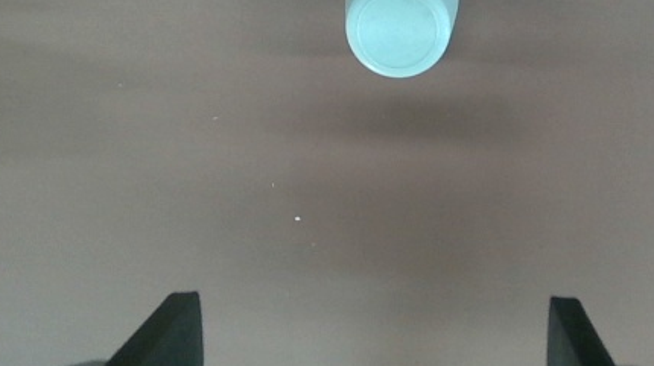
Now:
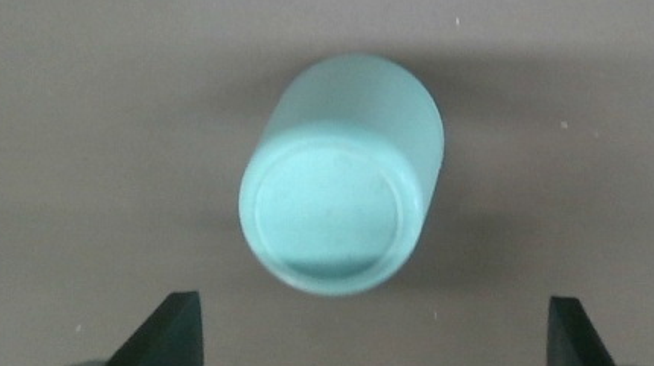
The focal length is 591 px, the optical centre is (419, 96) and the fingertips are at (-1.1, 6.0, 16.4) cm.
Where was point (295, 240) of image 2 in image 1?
[378, 45]
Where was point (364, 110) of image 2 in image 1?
out of view
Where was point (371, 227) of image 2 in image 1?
[421, 39]
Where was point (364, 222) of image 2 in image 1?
[417, 36]
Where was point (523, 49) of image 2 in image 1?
out of view
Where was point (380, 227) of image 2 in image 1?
[426, 39]
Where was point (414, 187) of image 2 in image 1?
[446, 19]
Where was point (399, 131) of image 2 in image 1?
out of view
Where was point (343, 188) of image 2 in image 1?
[407, 15]
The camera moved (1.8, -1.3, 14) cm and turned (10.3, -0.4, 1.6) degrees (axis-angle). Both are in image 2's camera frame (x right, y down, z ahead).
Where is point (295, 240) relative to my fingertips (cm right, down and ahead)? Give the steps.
Match in image 1: (378, 45)
Lens distortion: small
Corrected for the turn = (378, 45) rotated by (-10.3, 0.4, -1.6) degrees = (382, 153)
Shift in x = 382 - 295 = 87 px
Pixels from centre = 382 - 419 = -37 px
Depth = (focal length * move right - pixels from centre * move ahead) / shift = (591 * 1.8 - (-37) * 14) / 87 = (1063.8 - (-518)) / 87 = 1581.8 / 87 = 18.2 cm
Right of the camera = (x - centre x) * depth / focal length = (295 - 419) * 18.2 / 591 = -3.8 cm
Down from the camera = (y - centre y) * depth / focal length = (240 - 96) * 18.2 / 591 = 4.4 cm
From the fingertips = (right, down, depth) - fingertips = (-3.8, 4.4, 18.2) - (-1.1, 6.0, 16.4) = (-2.7, -1.6, 1.8) cm
Between the fingers? no
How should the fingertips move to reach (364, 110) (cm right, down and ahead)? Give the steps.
Match in image 1: out of view, so can't triangulate
Estimated depth: about 18.8 cm
Right of the camera = (x - centre x) * depth / focal length = (364 - 419) * 18.8 / 591 = -1.7 cm
Down from the camera = (y - centre y) * depth / focal length = (110 - 96) * 18.8 / 591 = 0.4 cm
From the fingertips = (right, down, depth) - fingertips = (-1.7, 0.4, 18.8) - (-1.1, 6.0, 16.4) = (-0.6, -5.6, 2.4) cm
Between the fingers? no
